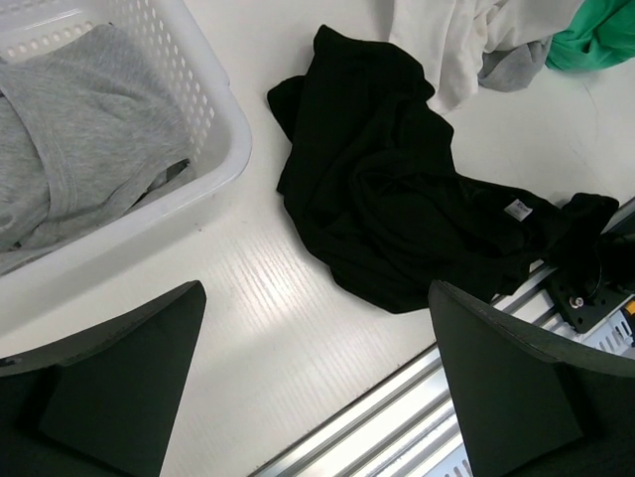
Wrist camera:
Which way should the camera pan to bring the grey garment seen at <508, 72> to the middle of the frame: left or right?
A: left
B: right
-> B: right
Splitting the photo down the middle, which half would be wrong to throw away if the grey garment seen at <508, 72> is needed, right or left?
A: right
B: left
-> A: right
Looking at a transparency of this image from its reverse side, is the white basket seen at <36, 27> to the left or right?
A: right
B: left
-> A: right
